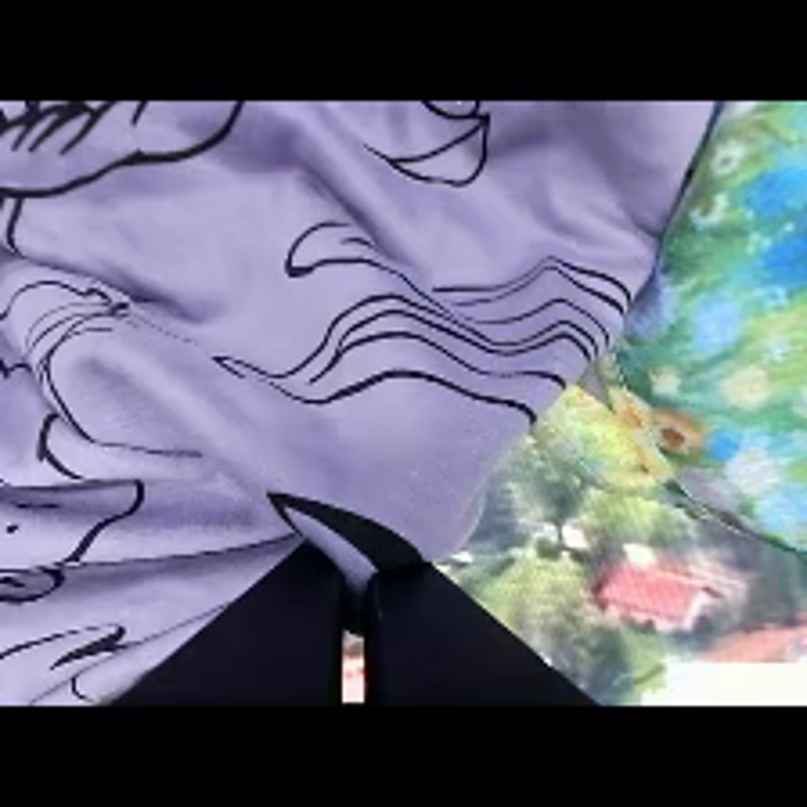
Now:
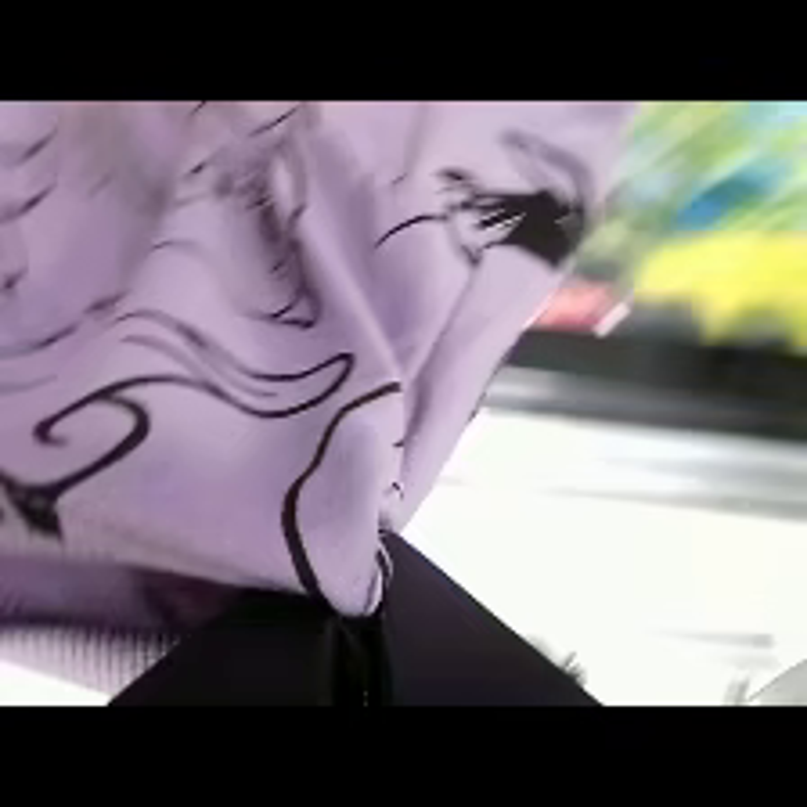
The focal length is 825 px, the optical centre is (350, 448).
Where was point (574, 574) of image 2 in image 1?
out of view
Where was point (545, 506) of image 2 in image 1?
out of view
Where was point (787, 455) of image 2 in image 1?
out of view
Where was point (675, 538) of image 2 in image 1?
out of view
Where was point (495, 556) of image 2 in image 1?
out of view
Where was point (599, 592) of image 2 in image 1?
out of view
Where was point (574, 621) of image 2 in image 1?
out of view
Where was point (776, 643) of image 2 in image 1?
out of view
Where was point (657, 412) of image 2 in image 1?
out of view
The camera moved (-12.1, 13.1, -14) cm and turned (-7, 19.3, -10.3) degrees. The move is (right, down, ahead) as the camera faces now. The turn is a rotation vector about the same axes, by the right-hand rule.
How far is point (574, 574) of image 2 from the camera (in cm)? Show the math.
Match in image 1: out of view, so can't triangulate
Depth ≈ 47.8 cm
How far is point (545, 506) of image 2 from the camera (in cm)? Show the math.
Match in image 1: out of view, so can't triangulate
Depth ≈ 46.3 cm
